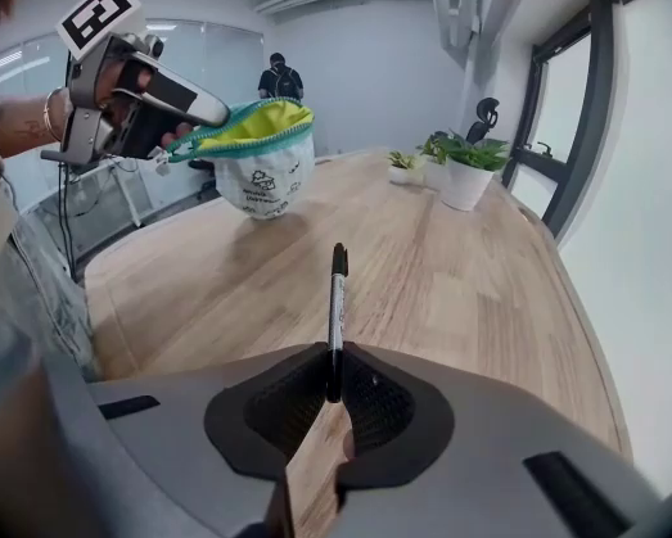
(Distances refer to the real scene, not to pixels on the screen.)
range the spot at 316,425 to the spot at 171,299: 7.2 inches.
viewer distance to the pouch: 6.0 inches.
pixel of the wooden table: 452,269
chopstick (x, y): Not found.
